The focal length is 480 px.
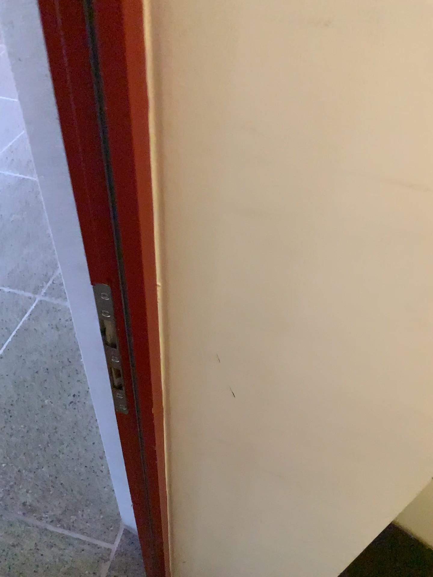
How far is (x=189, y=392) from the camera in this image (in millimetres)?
542

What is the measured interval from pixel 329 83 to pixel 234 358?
280mm

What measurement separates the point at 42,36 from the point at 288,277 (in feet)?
0.79

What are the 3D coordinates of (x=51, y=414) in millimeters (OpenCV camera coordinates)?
(-512, 414, 1508)

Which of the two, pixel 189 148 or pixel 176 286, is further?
pixel 176 286

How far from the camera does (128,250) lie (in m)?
0.36

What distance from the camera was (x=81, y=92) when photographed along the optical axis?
30 cm

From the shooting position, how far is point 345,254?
1.13ft

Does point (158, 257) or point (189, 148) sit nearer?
point (189, 148)

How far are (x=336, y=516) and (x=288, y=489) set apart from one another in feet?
0.28

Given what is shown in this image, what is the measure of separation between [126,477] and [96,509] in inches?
27.3

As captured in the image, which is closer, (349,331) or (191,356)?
(349,331)

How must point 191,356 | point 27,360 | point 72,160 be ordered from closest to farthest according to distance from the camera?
point 72,160
point 191,356
point 27,360

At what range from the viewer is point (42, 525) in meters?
1.29

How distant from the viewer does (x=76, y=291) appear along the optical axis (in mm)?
641

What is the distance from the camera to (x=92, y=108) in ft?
0.98

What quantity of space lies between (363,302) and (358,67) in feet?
0.58

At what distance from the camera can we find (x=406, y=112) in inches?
10.4

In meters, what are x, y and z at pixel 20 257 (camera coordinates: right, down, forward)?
(-0.81, -0.11, 1.99)

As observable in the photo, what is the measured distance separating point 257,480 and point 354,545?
21 cm

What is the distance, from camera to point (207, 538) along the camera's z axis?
90 centimetres

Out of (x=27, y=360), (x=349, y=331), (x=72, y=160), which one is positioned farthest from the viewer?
(x=27, y=360)

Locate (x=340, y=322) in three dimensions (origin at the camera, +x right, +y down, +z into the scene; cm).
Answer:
(10, 3, 39)
